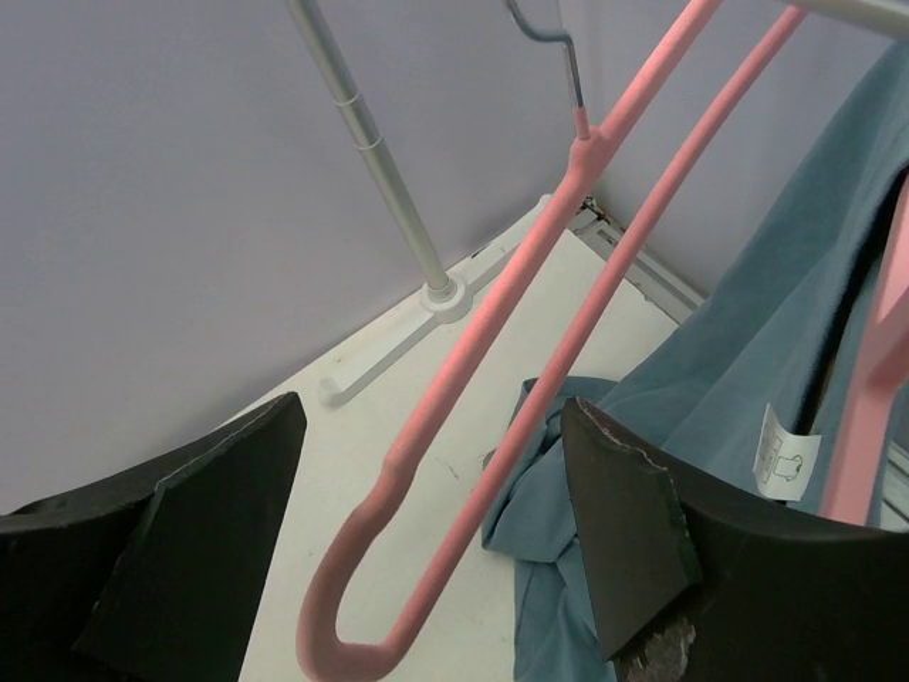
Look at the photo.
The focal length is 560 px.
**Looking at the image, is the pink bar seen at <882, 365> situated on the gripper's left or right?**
right

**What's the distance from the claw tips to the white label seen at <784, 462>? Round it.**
12 centimeters

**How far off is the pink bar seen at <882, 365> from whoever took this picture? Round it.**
13 centimeters

